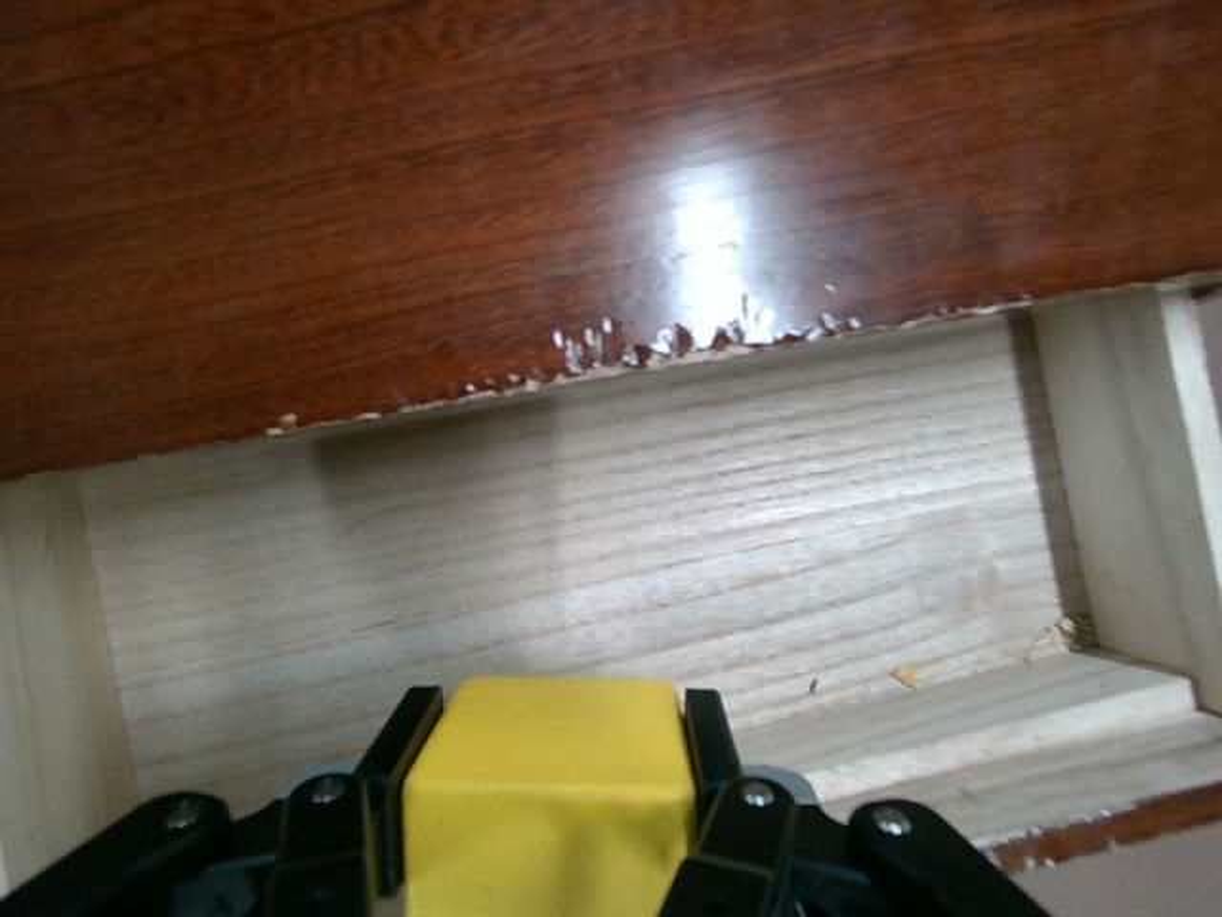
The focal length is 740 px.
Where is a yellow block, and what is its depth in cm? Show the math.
Location: (548, 793)
Opposite edges: (403, 797), (694, 797)
Size in pixels = 694 - 403 = 291 px
Actual size ≈ 4.8 cm
Distance = focal length · actual size / size in pixels = 740 · 4.8 / 291 = 12.2 cm
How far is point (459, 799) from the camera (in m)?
0.12
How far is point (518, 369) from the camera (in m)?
0.14
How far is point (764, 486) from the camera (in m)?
0.23
